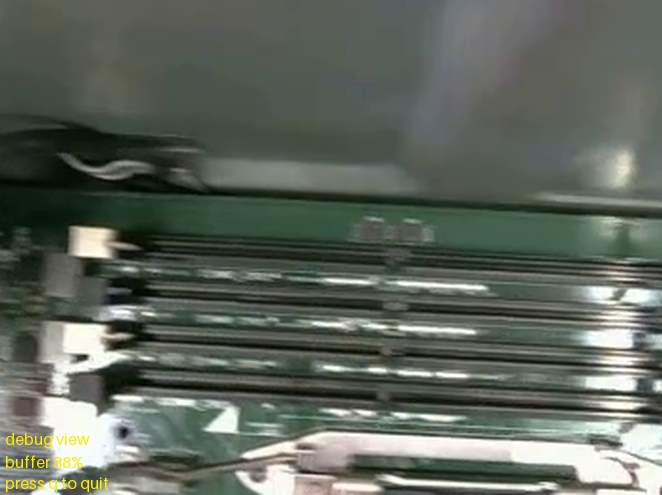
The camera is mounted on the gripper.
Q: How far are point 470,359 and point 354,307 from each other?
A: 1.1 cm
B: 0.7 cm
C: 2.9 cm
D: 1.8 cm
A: C
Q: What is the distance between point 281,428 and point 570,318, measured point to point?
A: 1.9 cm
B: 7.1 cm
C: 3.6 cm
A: B
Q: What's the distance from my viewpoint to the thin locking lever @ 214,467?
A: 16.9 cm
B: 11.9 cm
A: A
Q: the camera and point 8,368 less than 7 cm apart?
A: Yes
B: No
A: B
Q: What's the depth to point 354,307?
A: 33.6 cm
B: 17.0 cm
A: B
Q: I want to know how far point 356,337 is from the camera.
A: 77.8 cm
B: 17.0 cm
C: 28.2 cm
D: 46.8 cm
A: B
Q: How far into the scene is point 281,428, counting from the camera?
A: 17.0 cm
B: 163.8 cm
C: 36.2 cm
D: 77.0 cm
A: A
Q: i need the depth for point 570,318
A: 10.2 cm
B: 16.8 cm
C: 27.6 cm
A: B
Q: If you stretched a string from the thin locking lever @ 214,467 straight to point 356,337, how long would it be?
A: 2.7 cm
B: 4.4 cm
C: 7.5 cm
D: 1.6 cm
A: B
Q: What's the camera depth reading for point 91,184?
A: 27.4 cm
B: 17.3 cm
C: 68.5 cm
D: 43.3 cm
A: B
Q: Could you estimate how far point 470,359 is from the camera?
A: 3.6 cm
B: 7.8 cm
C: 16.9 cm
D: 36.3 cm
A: C
